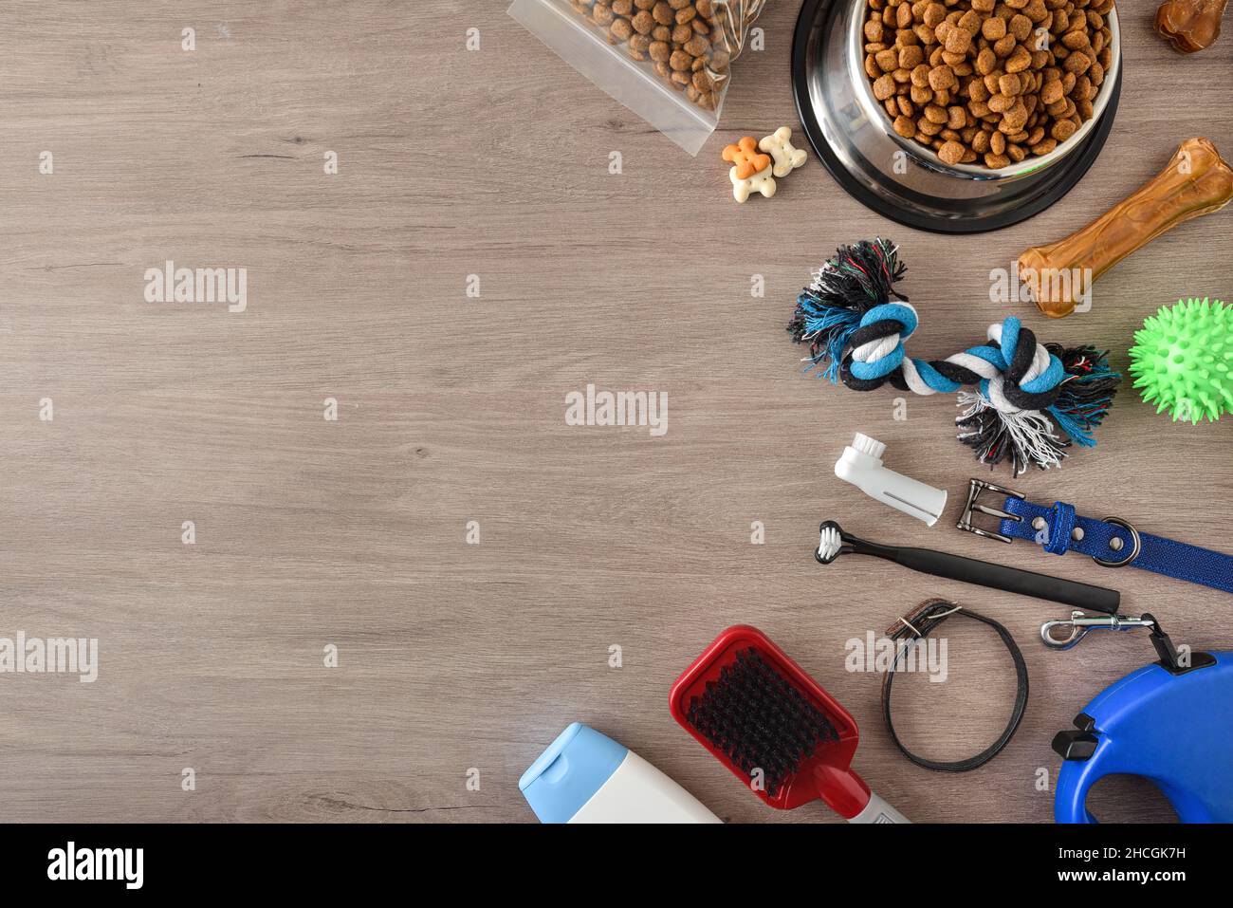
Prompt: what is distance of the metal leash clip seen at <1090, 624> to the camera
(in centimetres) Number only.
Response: 53.3

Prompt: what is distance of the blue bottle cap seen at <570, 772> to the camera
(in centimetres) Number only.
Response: 52.0

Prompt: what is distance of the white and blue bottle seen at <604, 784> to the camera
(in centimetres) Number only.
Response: 52.0

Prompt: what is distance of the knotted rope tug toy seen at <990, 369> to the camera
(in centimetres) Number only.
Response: 50.2

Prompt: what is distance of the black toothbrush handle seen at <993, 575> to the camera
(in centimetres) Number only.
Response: 53.1

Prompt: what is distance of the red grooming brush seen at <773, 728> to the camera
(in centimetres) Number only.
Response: 51.8

